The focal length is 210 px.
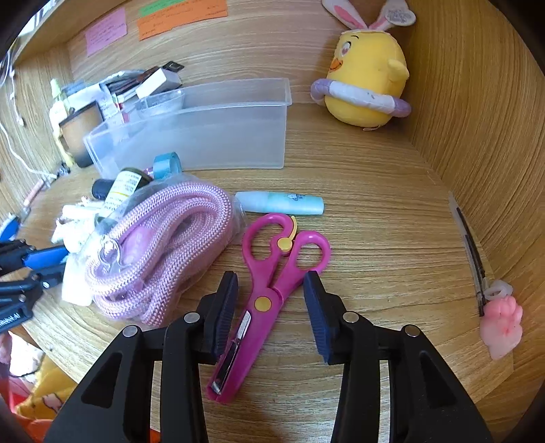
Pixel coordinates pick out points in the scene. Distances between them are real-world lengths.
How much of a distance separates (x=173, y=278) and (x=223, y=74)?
0.418 metres

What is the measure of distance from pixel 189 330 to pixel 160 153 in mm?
205

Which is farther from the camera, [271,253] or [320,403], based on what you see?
[271,253]

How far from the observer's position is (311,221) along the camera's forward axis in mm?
164

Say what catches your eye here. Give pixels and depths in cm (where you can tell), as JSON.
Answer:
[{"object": "teal tube", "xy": [279, 203], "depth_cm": 16.1}, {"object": "bagged pink rope", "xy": [164, 245]}, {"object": "pink paw charm", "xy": [501, 327]}, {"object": "yellow plush chick", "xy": [368, 85], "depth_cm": 20.9}]

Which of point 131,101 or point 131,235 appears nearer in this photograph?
point 131,235

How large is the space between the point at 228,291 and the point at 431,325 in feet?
0.435

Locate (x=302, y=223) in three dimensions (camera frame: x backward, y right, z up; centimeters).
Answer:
(-16.3, 2.7, 0.2)

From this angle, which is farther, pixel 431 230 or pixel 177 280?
pixel 431 230

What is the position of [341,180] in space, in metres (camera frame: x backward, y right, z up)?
(-0.200, 0.073, 0.046)

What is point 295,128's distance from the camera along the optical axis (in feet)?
0.954

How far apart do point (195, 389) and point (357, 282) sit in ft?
0.375

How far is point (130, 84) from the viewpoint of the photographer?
0.908 ft

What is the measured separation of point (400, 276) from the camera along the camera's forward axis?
125 millimetres

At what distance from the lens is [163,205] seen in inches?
5.21

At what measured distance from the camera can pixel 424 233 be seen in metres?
0.148

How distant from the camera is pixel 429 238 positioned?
14.4 centimetres

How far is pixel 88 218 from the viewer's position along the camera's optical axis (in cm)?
16.3
